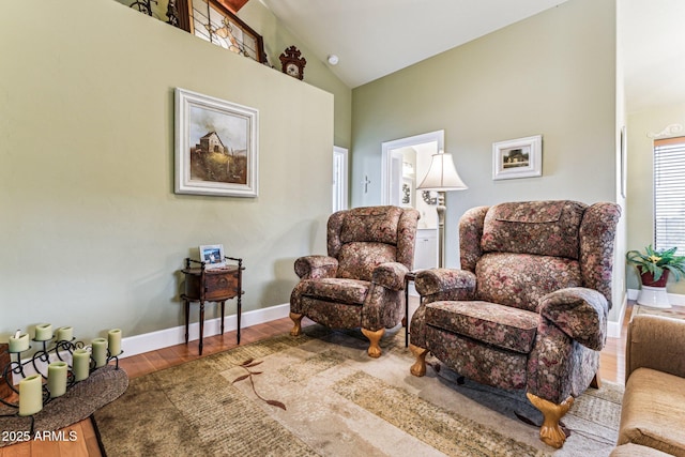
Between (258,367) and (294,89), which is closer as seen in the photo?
(258,367)

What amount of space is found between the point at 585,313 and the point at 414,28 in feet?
11.1

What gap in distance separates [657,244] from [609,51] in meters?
2.68

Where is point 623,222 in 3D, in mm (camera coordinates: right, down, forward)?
(3117, -71, 3516)

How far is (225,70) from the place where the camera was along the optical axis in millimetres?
2865

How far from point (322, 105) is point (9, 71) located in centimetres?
258

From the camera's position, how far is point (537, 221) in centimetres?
206

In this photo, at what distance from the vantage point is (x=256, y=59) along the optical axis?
3.46 m

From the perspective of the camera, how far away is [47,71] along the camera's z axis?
2.03 metres

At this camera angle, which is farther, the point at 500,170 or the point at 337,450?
the point at 500,170

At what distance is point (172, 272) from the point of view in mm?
2582

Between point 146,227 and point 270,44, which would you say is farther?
point 270,44

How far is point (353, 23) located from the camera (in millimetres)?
3646

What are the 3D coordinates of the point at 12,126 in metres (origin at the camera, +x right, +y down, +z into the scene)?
(-1.99, -0.61, 1.91)

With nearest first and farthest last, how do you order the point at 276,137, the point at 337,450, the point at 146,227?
1. the point at 337,450
2. the point at 146,227
3. the point at 276,137

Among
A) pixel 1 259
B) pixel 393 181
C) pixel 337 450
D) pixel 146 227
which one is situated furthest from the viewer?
pixel 393 181

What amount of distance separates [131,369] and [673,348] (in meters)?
2.83

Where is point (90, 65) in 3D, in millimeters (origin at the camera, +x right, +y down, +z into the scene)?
(-1734, -1119, 2180)

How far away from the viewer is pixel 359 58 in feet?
13.7

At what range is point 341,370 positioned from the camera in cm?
208

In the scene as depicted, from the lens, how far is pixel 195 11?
112 inches

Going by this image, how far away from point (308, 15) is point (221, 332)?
355cm

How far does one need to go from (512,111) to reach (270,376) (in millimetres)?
3312
